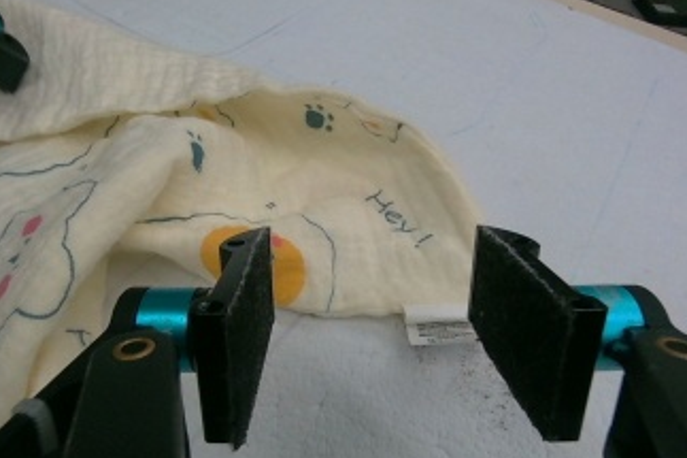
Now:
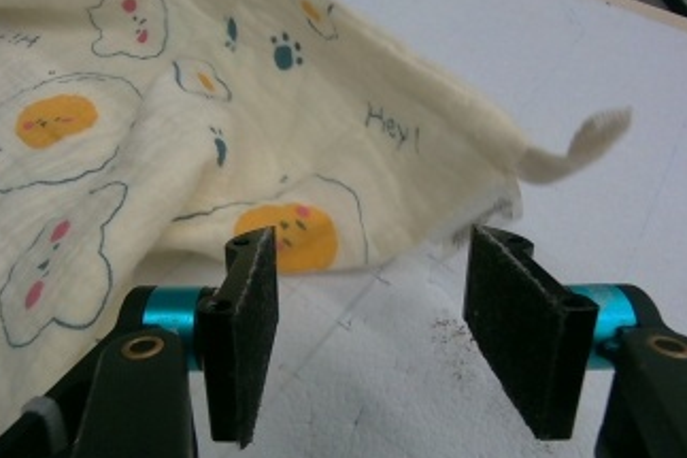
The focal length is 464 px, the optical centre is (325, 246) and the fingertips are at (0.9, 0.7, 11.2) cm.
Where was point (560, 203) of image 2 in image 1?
[519, 196]
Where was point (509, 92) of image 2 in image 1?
[473, 91]
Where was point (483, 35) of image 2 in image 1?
[450, 36]
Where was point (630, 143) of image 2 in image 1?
[586, 141]
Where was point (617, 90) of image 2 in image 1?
[576, 90]
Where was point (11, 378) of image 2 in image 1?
out of view
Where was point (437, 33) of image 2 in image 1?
[405, 34]
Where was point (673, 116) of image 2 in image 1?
[628, 114]
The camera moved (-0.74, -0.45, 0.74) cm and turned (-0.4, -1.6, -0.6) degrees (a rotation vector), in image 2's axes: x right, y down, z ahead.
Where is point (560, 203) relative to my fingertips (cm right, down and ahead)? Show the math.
In image 1: (519, 196)
Lens distortion: small
Corrected for the turn = (519, 196) rotated by (0.4, 1.6, 0.6) degrees = (535, 194)
Disparity in x = 535 - 560 = -25 px
Pixels from centre = 535 - 325 = 210 px
Depth = (focal length · move right - pixels from centre · move ahead) / disparity = (464 · (-0.74) - 210 · 0.74) / (-25) = (-343.36 - 155.4) / (-25) = -498.76 / (-25) = 20.0 cm
Right of the camera = (x - centre x) · depth / focal length = (560 - 325) · 20.0 / 464 = 10.1 cm
Down from the camera = (y - centre y) · depth / focal length = (203 - 246) · 20.0 / 464 = -1.9 cm
From the fingertips = (right, down, depth) - fingertips = (10.1, -1.9, 20.0) - (0.9, 0.7, 11.2) = (9.2, -2.6, 8.8) cm
If I closed now, would that point be between the fingertips? no
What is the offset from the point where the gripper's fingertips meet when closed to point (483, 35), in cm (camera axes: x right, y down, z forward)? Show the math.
In image 1: (450, 36)
Lens distortion: small
Corrected for the turn = (450, 36) rotated by (0.4, 1.6, 0.6) degrees = (467, 32)
Disparity in x = 467 - 483 = -16 px
Pixels from centre = 467 - 325 = 142 px
Depth = (focal length · move right - pixels from centre · move ahead) / disparity = (464 · (-0.74) - 142 · 0.74) / (-16) = (-343.36 - 105.08) / (-16) = -448.44 / (-16) = 28.0 cm
Right of the camera ≈ 9.7 cm
Down from the camera ≈ -12.8 cm
From the fingertips = (right, down, depth) - fingertips = (9.7, -12.8, 28.0) - (0.9, 0.7, 11.2) = (8.8, -13.5, 16.8) cm
If I closed now, would that point be between the fingertips? no
